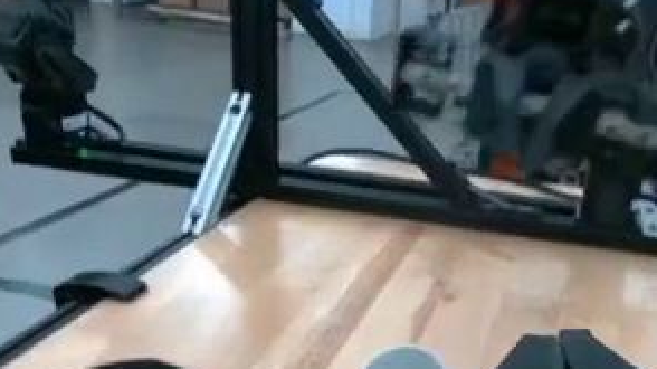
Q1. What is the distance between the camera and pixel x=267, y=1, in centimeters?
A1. Pixel x=267, y=1 sits about 70.6 cm away.

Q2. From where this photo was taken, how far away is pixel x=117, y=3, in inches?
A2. Its depth is about 227.8 in.

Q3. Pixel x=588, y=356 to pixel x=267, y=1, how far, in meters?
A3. Approximately 0.654 m.

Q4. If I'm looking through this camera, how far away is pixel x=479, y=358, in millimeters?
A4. Depth: 470 mm.

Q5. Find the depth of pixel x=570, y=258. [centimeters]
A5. The depth is 62.5 cm.

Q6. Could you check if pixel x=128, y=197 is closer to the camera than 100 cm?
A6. no

